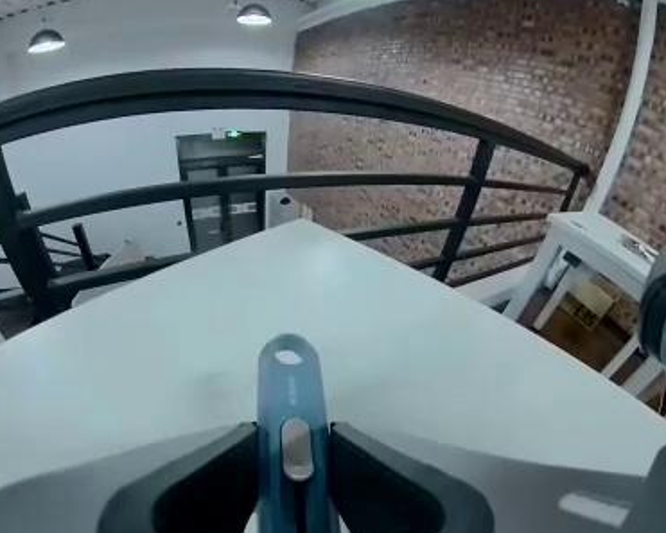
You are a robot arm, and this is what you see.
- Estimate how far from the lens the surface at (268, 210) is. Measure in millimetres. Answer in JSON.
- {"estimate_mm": 7244}
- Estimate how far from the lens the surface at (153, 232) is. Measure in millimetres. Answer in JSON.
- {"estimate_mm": 5262}
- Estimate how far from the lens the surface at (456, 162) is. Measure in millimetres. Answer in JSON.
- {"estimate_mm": 2949}
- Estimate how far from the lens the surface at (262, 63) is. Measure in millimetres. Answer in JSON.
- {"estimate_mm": 5038}
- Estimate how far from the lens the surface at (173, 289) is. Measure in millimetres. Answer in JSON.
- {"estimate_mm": 247}
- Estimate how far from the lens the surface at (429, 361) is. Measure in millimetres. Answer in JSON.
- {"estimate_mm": 220}
